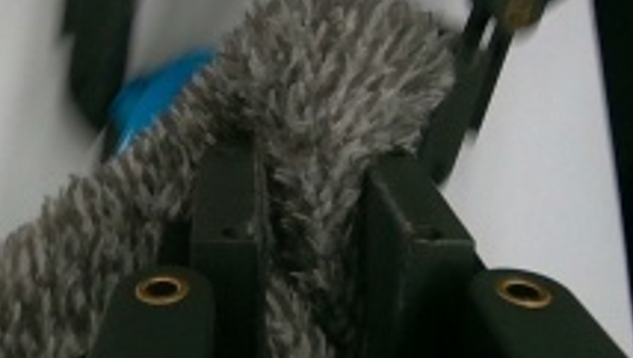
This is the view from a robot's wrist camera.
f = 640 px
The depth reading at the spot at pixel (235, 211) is 80mm.
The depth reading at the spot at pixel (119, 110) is 143mm.
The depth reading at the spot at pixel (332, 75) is 93mm.
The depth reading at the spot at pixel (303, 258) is 90mm.
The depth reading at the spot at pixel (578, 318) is 70mm.
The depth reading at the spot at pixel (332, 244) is 90mm.
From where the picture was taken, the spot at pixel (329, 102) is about 91mm away.
